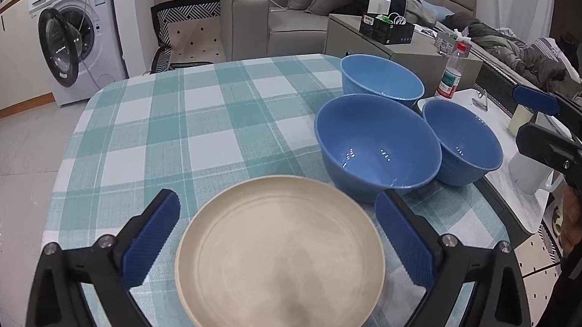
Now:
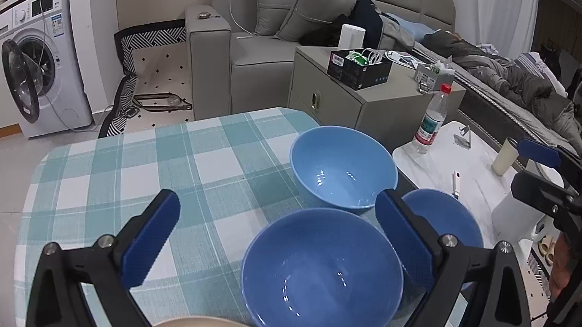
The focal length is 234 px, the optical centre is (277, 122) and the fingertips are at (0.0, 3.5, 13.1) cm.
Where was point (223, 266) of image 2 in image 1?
[285, 153]
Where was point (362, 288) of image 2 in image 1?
[402, 158]
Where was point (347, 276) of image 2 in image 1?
[389, 156]
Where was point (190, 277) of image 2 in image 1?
[255, 161]
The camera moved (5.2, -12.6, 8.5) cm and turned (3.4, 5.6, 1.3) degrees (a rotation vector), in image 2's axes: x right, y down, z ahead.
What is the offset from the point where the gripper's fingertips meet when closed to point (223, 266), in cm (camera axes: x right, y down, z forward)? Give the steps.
In image 1: (285, 153)
Lens distortion: too large to triangulate
Depth ≈ 26.3 cm
Right of the camera ≈ -7.3 cm
Down from the camera ≈ 19.3 cm
From the fingertips = (right, down, depth) - fingertips = (-7.3, 19.3, 26.3) - (0.0, 3.5, 13.1) = (-7.3, 15.8, 13.2) cm
Between the fingers? no
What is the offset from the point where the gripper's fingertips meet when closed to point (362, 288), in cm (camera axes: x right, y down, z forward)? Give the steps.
In image 1: (402, 158)
Lens distortion: too large to triangulate
Depth ≈ 21.8 cm
Right of the camera ≈ 10.3 cm
Down from the camera ≈ 20.2 cm
From the fingertips = (right, down, depth) - fingertips = (10.3, 20.2, 21.8) - (0.0, 3.5, 13.1) = (10.3, 16.7, 8.7) cm
Between the fingers? no
